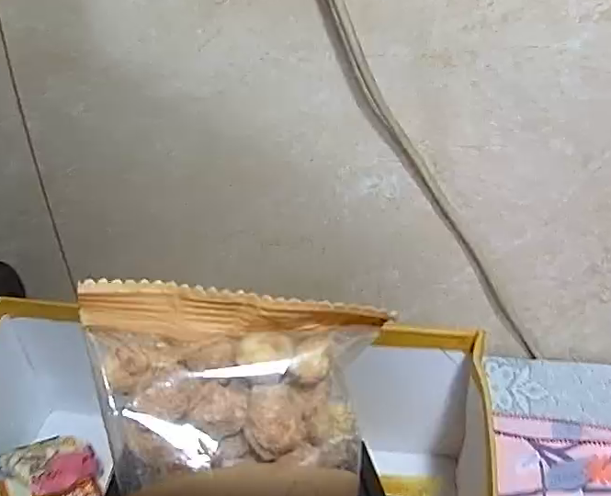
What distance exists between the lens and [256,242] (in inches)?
17.61

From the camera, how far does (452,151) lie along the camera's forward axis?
1.249ft

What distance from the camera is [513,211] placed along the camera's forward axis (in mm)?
396

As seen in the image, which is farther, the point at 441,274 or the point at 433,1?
the point at 441,274

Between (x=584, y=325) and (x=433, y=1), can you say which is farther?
(x=584, y=325)

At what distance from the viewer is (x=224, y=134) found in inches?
15.81

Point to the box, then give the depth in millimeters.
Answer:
[430,395], 332 millimeters

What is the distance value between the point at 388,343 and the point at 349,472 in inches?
8.86

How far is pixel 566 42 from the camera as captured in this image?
324 millimetres

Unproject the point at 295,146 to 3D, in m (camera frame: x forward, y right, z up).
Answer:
(0.399, -0.006, 0.072)

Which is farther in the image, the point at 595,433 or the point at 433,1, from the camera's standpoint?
the point at 595,433

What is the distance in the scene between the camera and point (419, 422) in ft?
1.14

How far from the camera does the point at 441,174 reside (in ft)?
1.29

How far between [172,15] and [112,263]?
22.9 cm

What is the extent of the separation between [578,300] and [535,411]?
0.10m

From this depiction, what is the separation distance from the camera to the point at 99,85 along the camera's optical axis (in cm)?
39.2

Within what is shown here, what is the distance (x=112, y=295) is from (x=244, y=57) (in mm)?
293

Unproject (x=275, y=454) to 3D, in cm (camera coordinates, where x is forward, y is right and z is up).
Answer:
(9.3, -0.5, -3.5)
